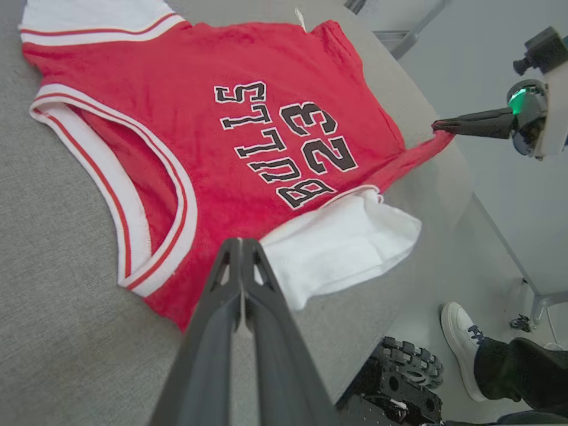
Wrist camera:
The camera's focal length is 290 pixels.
Query: What distance separates the surface at (369,396) from the camera?
Result: Around 45.3 centimeters
Query: Is the gap between the camera and the surface at (173,242) smaller than 40 centimeters? (yes/no)
Result: Yes
Query: Please determine whether the surface at (345,307) is closer to the camera than the surface at (506,216). (yes/no)
Result: Yes
Query: camera to the surface at (337,55) distance pls
Result: Around 43.2 centimeters
Query: Depth of the surface at (393,224) from the viewer?
Result: Around 15.9 centimeters
Query: Is the camera more than 13 centimeters away from the surface at (172,252)? (yes/no)
Result: Yes
